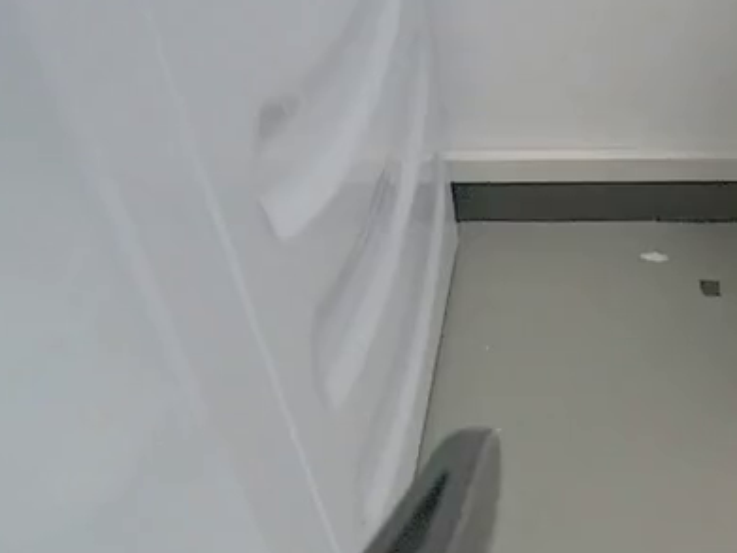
**Question:** Between point 683,289 and point 238,59, which is further from where the shot was taken?
**Answer:** point 683,289

**Question:** In this picture, how far from the camera is point 600,112? A rough figure will do.
**Answer:** ~0.80 metres

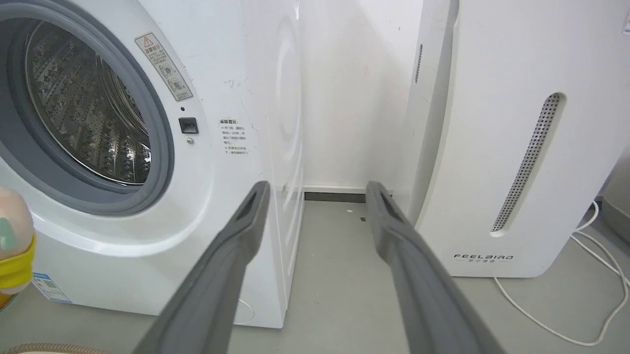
**Question:** Between point 380,314 and point 495,164, which is further from where the shot was taken?
**Answer:** point 380,314

**Question:** In this picture, how far from the camera is point 482,161? A rough figure will do.
**Answer:** ~0.45 metres

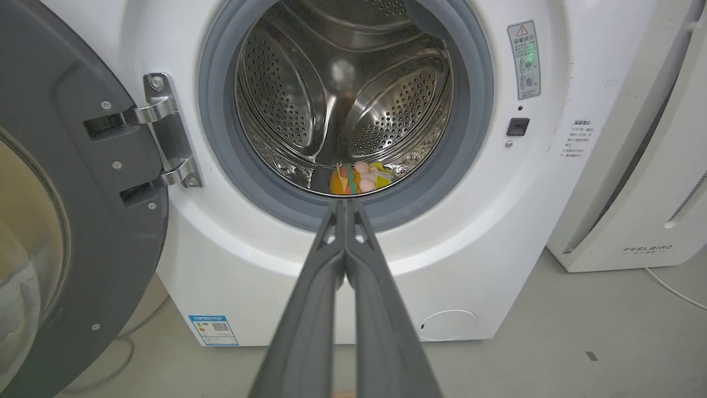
**Question:** Between point 484,15 and point 436,97, which is further from where the shot was taken?
**Answer:** point 436,97

**Question:** In this picture, how far from the camera is point 124,191? A rough figure will do.
**Answer:** ~0.28 metres

